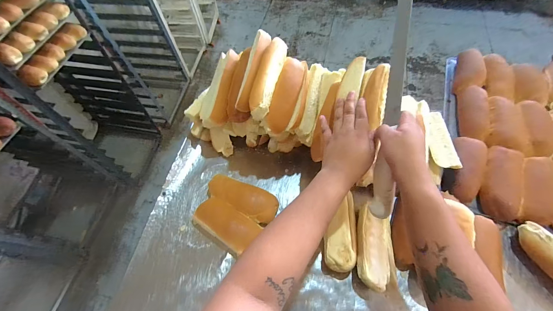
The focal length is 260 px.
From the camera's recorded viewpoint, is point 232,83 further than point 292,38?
No

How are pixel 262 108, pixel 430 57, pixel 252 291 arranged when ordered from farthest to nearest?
pixel 430 57 → pixel 262 108 → pixel 252 291

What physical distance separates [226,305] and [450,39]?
2542 millimetres

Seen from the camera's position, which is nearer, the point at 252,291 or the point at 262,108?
the point at 252,291

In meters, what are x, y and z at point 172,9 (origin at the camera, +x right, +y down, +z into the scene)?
(-0.846, -1.188, 2.108)

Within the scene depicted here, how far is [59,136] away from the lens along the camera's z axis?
1081 mm

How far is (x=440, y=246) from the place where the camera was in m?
0.30

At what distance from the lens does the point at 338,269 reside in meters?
0.46

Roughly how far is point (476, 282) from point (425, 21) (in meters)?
2.41

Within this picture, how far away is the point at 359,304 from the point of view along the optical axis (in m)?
0.45

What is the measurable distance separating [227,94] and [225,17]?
7.011 ft

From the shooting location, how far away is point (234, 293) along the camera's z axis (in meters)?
0.26

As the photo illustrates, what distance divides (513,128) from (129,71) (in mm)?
1521

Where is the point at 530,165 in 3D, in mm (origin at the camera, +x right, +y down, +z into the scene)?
(509, 20, 519)

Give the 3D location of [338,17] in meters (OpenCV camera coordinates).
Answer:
(0.529, -1.170, 2.199)

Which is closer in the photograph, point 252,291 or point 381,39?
point 252,291

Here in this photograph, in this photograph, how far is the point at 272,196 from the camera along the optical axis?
21.26 inches

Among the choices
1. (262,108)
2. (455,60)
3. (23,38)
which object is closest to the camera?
(262,108)

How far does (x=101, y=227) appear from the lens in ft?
4.42

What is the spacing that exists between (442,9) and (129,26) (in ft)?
7.50

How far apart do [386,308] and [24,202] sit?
1.88 m

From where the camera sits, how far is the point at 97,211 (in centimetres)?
136.8

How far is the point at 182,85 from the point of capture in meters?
1.86
